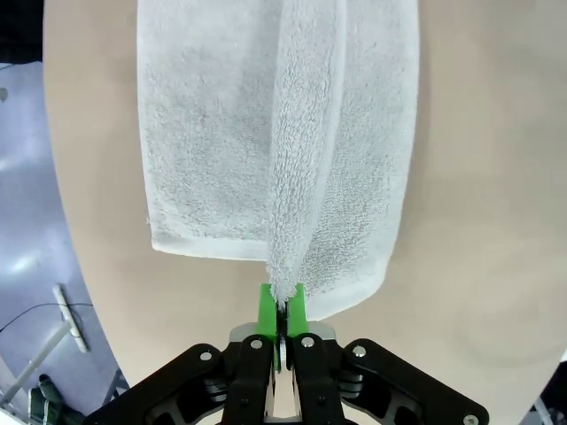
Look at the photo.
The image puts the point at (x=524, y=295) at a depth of 10.1 inches.
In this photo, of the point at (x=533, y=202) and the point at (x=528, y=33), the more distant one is the point at (x=533, y=202).
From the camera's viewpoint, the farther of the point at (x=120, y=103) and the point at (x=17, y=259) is the point at (x=17, y=259).
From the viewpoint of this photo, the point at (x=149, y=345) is 12.9 inches away.
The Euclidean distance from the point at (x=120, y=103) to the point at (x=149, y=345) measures 10.3 inches.
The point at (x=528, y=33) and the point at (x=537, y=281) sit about 9.3 inches from each other.
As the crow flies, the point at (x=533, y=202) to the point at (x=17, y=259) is 91.3 inches.
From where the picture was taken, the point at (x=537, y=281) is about 9.8 inches away.
